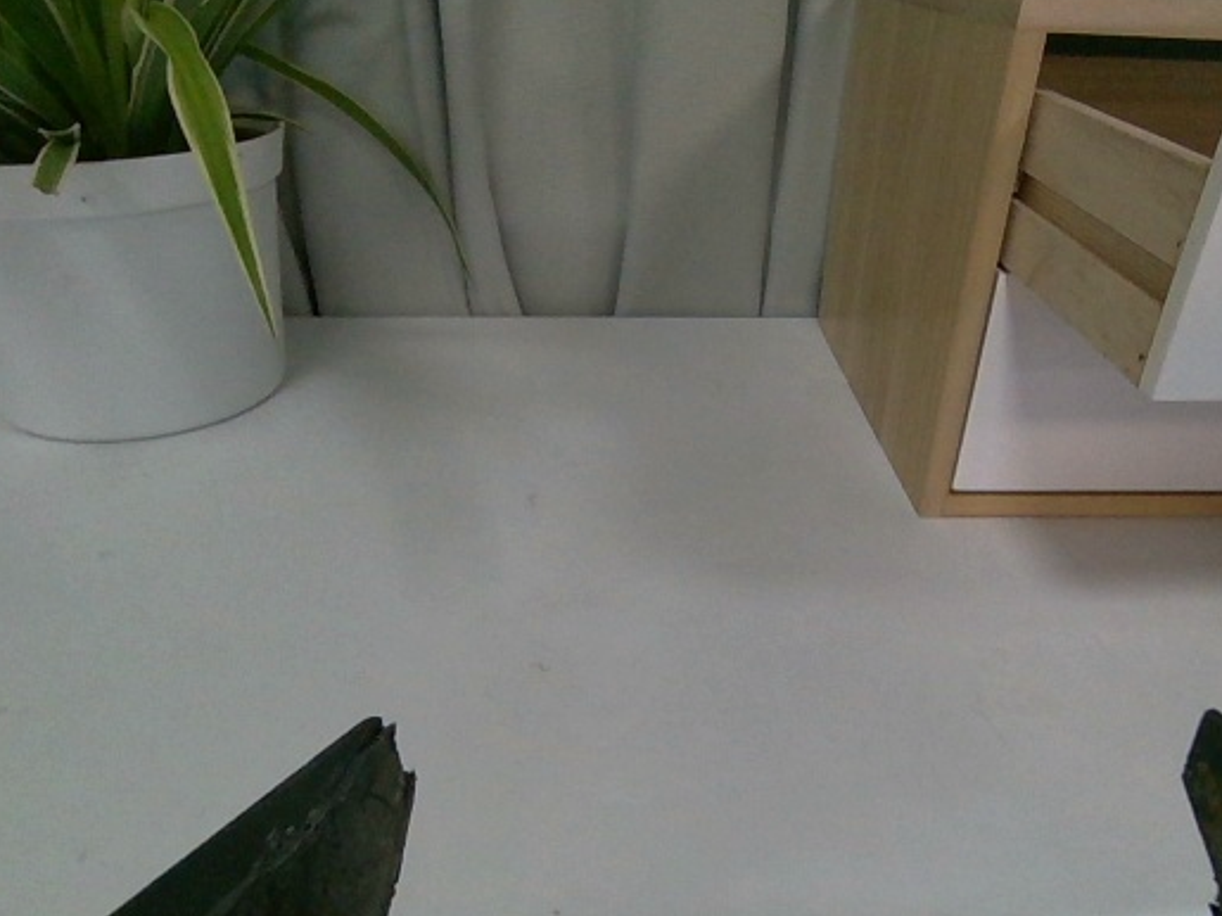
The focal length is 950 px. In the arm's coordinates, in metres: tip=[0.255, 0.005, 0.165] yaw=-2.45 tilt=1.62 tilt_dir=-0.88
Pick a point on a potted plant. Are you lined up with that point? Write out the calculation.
Potted plant: pixel (112, 281)
Spot straight below the gripper: below the picture
Offset right in the picture ≈ -0.267 m
Offset up in the picture ≈ 0.351 m
Picture right, in the arm's axes = (cos(yaw), sin(yaw)) = (cos(-2.45), sin(-2.45)) = (-0.770, -0.638)
Picture up, in the arm's axes = (-sin(yaw), cos(yaw)) = (0.638, -0.770)
Move = offset right * picture right + offset up * picture up = -0.267 * (-0.770, -0.638) + 0.351 * (0.638, -0.770) = (0.430, -0.100) m
Target = tip + move = (0.255, 0.005) + (0.430, -0.100) = (0.685, -0.095) m
Distance to move = sqrt(0.430^2 + (-0.100)^2) = 0.441 m
Lined up (within 0.02 m)? 0.441 >= 0.02, so no
